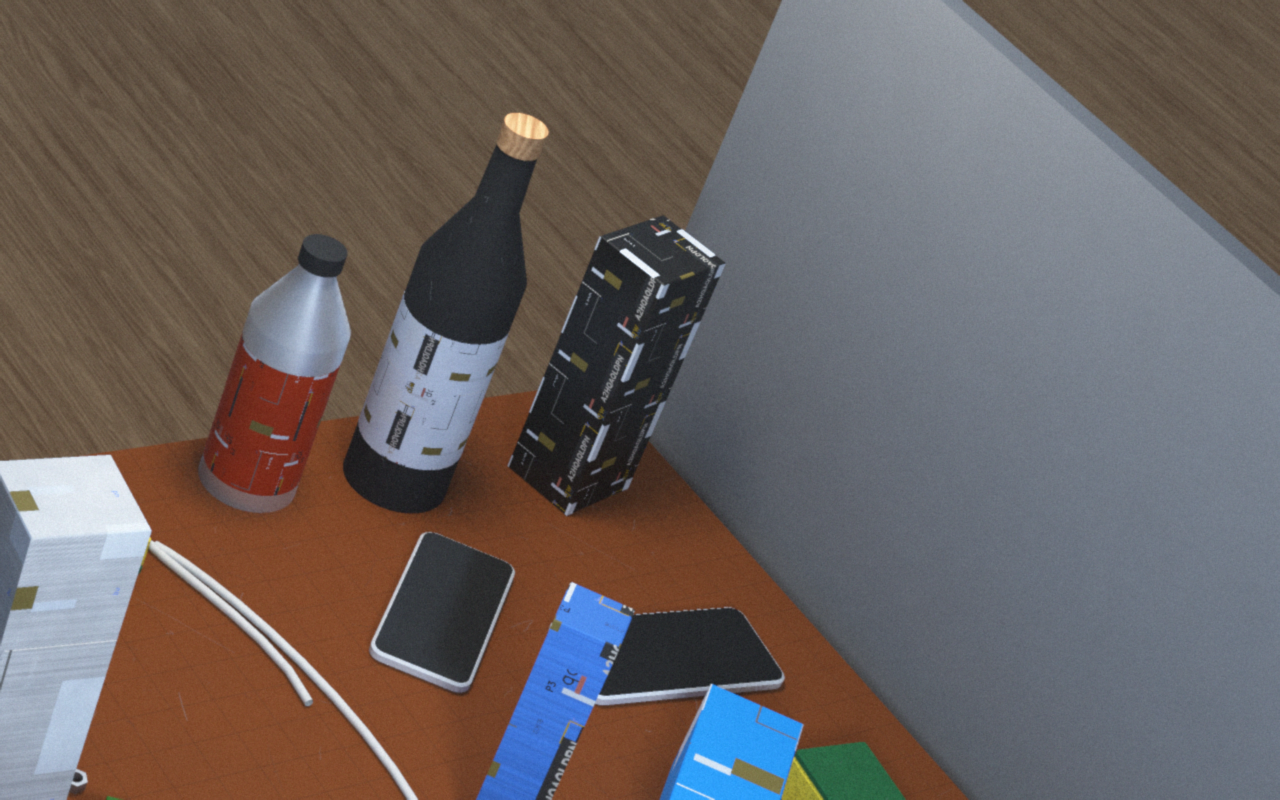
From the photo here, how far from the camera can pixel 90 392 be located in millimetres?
2969

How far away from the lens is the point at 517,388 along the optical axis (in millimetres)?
3253

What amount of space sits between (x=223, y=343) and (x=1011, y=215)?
1456 mm

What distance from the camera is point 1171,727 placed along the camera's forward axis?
1.804 m

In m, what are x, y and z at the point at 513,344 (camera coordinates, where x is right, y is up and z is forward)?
(-0.152, 0.067, 3.325)

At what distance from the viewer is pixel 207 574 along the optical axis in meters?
1.811

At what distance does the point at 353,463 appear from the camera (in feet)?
6.344

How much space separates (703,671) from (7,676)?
1.785ft

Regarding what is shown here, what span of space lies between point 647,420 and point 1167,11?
312.1cm

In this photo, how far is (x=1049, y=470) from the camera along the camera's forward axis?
1.859m

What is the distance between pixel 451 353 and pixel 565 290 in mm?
1610

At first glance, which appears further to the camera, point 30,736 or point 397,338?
point 397,338

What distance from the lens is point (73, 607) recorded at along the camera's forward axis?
150.6 cm

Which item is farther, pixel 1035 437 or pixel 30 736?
pixel 1035 437

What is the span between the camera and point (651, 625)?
6.285 feet

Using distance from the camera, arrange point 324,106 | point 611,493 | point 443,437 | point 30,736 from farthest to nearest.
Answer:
1. point 324,106
2. point 611,493
3. point 443,437
4. point 30,736

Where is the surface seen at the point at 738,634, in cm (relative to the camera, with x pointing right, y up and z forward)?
(6.9, -16.4, 194.2)
